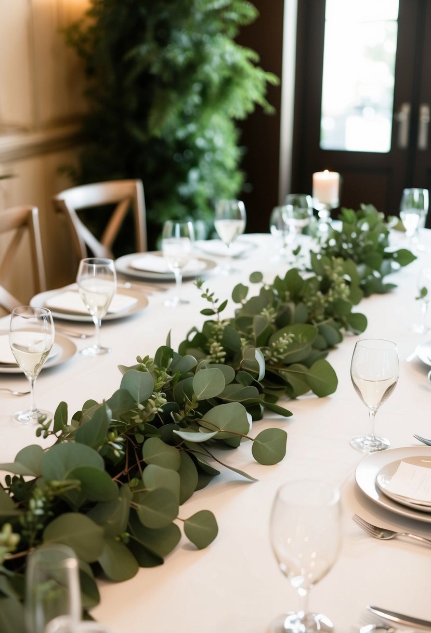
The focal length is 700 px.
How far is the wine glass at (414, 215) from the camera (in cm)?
222.5
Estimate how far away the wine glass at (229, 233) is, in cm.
205.3
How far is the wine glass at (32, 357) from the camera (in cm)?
111.5
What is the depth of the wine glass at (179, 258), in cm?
175.7
